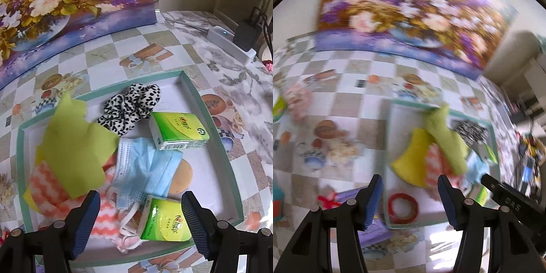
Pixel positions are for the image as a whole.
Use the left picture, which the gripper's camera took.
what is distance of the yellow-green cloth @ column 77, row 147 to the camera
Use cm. 18.0 cm
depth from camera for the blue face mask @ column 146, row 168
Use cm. 17.2 cm
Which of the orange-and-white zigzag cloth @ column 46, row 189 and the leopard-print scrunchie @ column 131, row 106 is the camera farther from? the leopard-print scrunchie
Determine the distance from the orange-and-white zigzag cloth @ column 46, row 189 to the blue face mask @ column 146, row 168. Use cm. 11.4 cm
